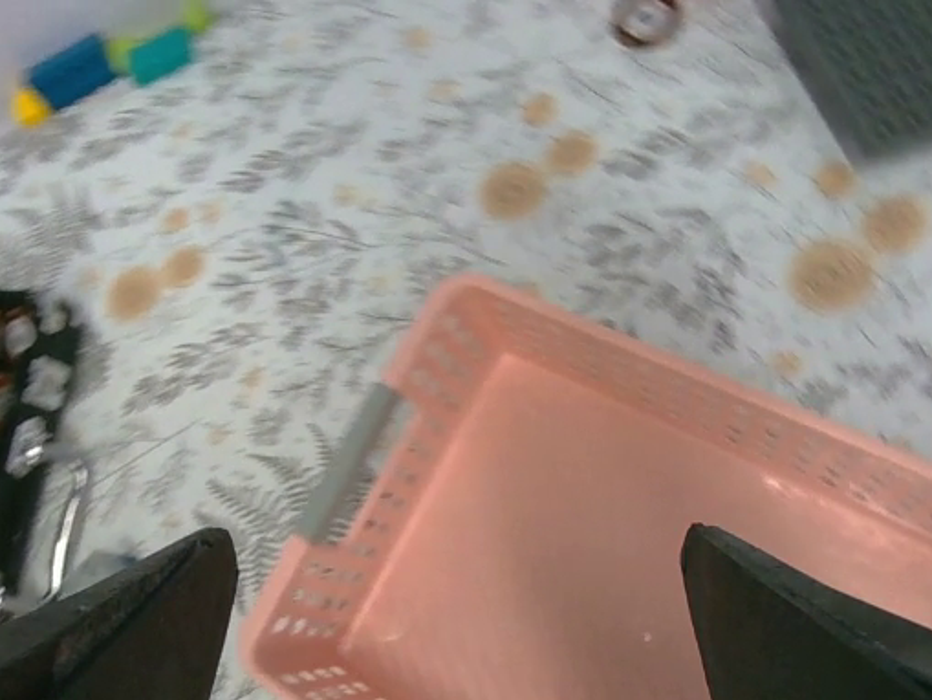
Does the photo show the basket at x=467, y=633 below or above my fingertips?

Below.

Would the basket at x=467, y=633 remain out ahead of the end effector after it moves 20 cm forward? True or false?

False.

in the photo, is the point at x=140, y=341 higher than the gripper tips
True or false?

True.

